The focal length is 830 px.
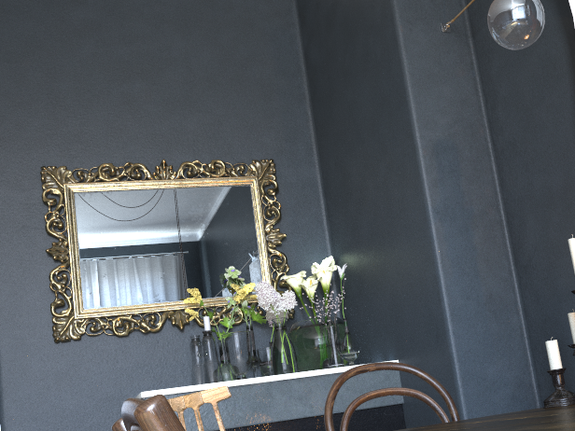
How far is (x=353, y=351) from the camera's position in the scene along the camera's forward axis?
135 inches

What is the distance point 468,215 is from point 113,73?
1.87 meters

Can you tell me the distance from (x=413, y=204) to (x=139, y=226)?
133 cm

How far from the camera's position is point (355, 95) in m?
3.54

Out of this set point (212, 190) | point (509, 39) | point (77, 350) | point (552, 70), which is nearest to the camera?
point (509, 39)

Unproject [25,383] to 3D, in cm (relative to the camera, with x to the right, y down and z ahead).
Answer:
(-107, 69, 346)

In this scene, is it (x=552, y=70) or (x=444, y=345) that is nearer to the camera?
(x=552, y=70)

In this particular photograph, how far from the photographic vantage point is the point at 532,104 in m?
2.76

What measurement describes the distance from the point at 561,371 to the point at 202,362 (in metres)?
1.90

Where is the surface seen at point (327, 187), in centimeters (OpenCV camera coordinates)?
(19, -14, 396)

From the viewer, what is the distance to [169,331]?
3659 mm

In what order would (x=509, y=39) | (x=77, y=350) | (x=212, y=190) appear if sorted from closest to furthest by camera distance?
(x=509, y=39)
(x=77, y=350)
(x=212, y=190)

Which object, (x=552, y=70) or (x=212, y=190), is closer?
(x=552, y=70)

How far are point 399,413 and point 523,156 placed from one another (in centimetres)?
112

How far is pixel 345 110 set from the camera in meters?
3.66

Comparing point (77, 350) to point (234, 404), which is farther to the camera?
point (77, 350)

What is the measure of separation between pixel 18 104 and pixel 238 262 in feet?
3.90

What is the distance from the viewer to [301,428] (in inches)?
122

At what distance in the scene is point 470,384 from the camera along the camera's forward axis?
2.76 metres

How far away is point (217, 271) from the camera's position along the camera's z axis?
377 centimetres

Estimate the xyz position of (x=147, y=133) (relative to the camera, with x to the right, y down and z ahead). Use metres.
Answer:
(-0.64, -0.37, 3.89)

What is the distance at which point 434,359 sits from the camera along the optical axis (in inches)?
115

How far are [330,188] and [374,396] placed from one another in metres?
1.72
